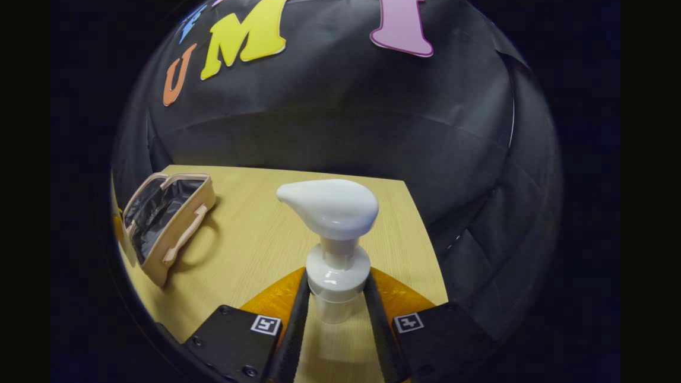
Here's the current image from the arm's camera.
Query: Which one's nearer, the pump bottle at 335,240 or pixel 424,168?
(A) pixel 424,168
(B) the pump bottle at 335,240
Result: (B) the pump bottle at 335,240
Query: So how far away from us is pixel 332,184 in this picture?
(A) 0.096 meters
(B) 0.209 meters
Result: (A) 0.096 meters
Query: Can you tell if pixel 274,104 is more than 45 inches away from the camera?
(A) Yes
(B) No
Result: (B) No
